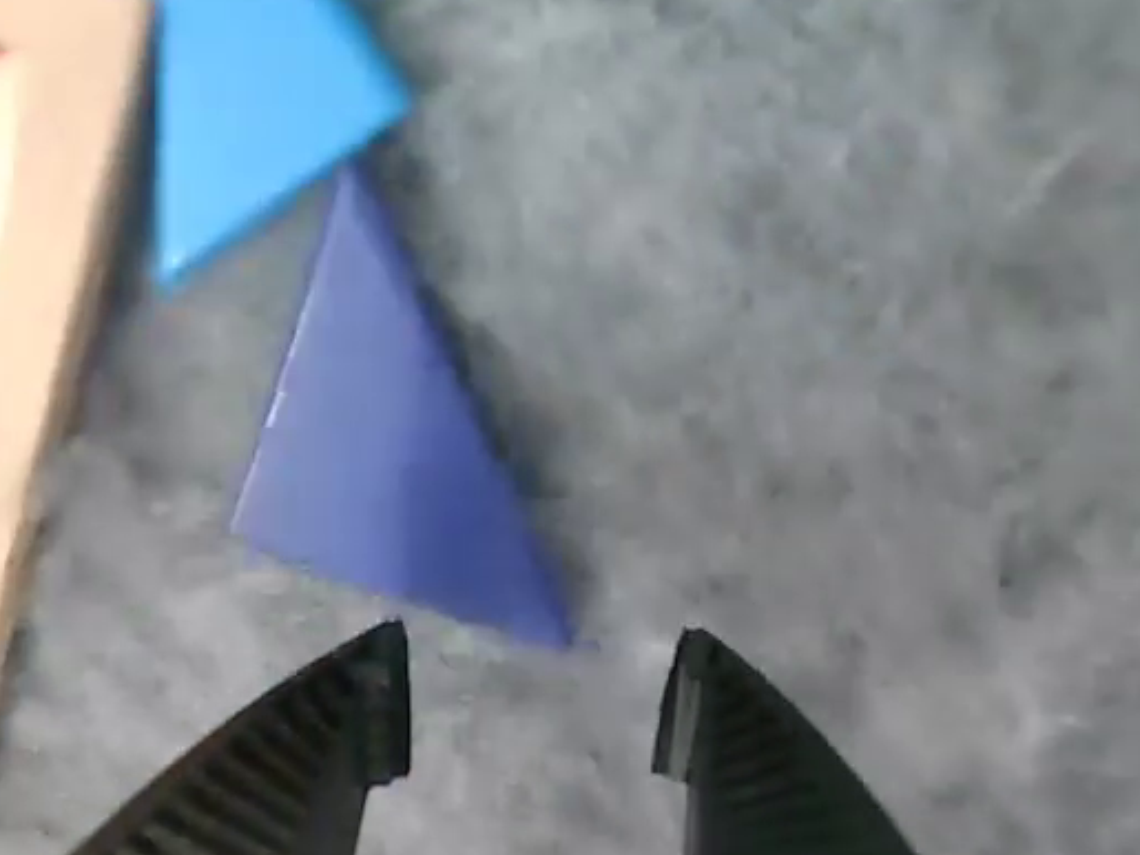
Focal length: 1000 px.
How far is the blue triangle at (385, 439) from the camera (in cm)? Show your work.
Actual size ≈ 3.3 cm
Edges: (236, 509), (470, 401)
Size in pixels = sqrt((470 - 236)^2 + (509 - 401)^2) = 258 px
Depth = focal length * actual size / size in pixels = 1000 * 3.3 / 258 = 12.8 cm
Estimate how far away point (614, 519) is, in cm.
12.7
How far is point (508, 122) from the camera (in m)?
0.107
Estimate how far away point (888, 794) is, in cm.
14.4
